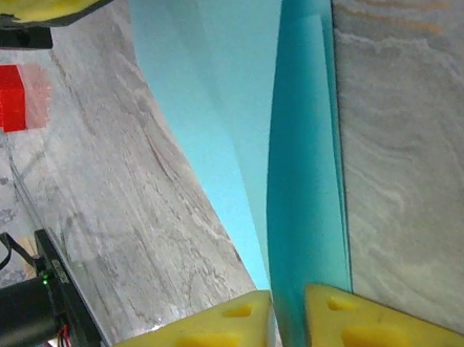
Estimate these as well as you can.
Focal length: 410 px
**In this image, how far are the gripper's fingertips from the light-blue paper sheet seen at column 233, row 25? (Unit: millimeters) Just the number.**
68

